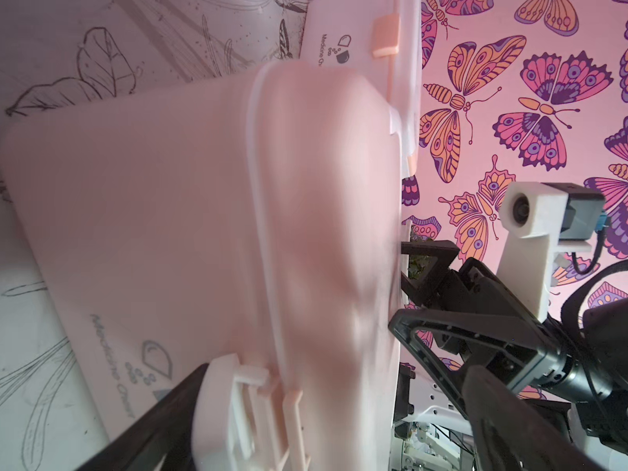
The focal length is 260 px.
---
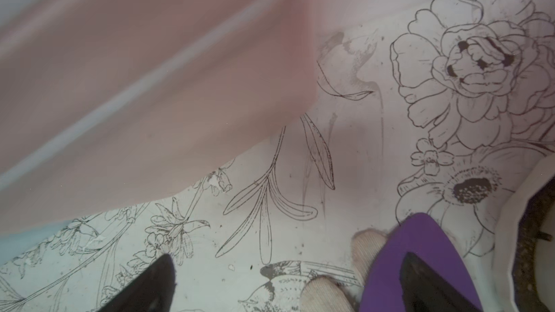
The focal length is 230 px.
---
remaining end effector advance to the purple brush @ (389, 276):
1.2 in
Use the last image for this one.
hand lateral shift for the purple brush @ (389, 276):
Right 2.5 in
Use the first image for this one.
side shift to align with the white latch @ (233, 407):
Left 1.3 in
